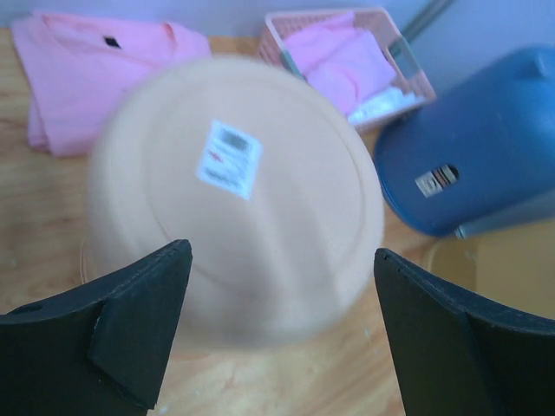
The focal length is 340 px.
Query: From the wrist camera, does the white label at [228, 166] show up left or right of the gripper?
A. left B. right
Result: A
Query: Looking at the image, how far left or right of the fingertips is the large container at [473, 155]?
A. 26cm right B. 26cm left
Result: A
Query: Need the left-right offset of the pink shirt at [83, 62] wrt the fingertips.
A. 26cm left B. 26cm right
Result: A
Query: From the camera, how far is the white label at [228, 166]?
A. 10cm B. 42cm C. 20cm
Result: C
